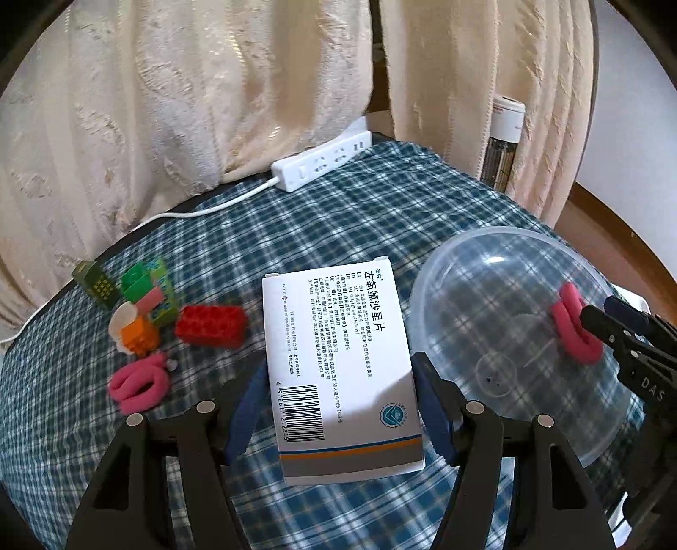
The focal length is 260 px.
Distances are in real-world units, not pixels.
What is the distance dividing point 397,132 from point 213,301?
465mm

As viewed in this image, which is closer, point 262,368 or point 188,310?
point 262,368

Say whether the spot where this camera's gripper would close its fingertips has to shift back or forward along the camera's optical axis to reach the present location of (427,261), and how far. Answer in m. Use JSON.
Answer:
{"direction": "forward", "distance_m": 0.071}

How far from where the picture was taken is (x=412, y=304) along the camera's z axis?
0.579ft

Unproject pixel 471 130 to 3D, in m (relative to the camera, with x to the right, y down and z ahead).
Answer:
(0.262, -0.308, 0.401)

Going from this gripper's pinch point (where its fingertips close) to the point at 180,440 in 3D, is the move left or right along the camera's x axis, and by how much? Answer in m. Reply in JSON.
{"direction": "left", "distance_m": 0.046}

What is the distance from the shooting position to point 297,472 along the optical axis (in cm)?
8.8

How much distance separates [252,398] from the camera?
88mm

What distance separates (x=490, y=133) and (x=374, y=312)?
1.857 feet

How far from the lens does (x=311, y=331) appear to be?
0.362ft

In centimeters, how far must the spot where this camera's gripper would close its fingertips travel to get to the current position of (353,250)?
14.8

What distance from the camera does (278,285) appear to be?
0.392 ft

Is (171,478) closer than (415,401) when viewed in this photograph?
No

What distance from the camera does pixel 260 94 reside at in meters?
0.325

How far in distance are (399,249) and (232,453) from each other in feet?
0.752

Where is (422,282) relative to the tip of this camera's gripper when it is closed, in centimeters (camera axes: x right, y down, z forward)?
(6.2, -3.7, 5.7)

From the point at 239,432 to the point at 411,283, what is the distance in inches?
7.41

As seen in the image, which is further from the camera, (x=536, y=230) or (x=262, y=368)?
(x=536, y=230)

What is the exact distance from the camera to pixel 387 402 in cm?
10.0

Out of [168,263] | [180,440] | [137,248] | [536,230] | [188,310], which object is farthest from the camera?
[137,248]

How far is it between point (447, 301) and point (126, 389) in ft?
0.982

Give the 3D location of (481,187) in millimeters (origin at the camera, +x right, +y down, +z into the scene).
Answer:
(207, -144, 319)

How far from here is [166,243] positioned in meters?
0.322

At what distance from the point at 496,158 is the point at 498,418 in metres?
0.628

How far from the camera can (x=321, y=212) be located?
0.310 metres

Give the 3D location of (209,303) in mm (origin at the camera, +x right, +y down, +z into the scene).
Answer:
(-131, 18, 239)

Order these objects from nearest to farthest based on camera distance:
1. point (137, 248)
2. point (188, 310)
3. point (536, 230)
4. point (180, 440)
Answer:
point (180, 440) < point (188, 310) < point (536, 230) < point (137, 248)
